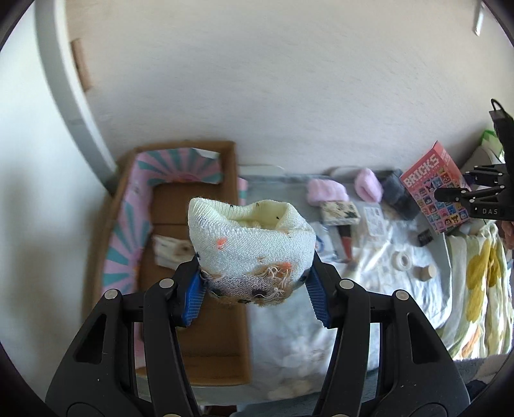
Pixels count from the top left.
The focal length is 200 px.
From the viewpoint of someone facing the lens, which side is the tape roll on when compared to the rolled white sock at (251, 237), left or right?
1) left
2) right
1) left
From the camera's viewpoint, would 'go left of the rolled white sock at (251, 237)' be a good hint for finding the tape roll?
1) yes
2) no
2) no
